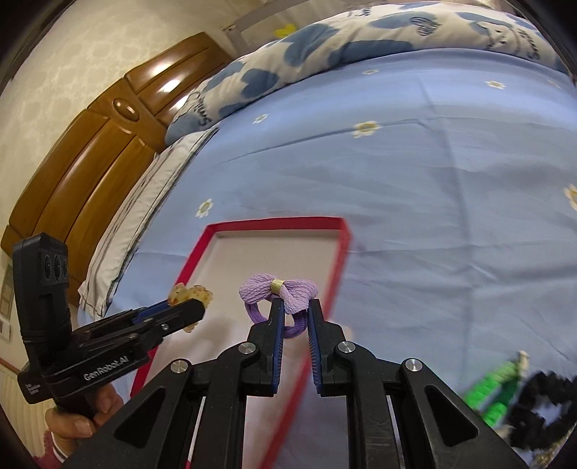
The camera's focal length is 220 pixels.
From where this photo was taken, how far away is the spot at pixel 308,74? 56.6 cm.
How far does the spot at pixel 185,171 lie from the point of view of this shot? 61.3 cm.
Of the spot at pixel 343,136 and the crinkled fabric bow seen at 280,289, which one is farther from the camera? The spot at pixel 343,136.
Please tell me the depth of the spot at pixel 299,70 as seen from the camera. 55.7 cm.
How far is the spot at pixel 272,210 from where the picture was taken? 29.7 cm.
